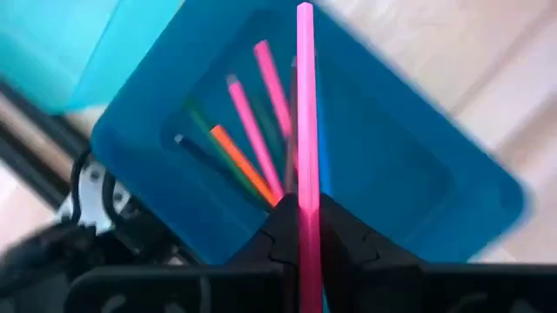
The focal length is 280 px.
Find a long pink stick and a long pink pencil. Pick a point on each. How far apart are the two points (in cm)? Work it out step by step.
Long pink stick: at (264, 56), depth ~ 24.9 cm
Long pink pencil: at (235, 86), depth ~ 25.7 cm
Gap in the image plane ~ 3.7 cm
Depth gap = 25.7 - 24.9 = 0.8 cm
Distance = sqrt(gap in the image plane**2 + depth gap**2) = sqrt(3.7**2 + 0.8**2) = 3.8 cm
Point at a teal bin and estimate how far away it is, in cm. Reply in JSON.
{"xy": [76, 43], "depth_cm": 28.0}
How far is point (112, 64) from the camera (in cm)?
22.6
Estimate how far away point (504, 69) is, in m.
0.220
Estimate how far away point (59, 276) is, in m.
0.140
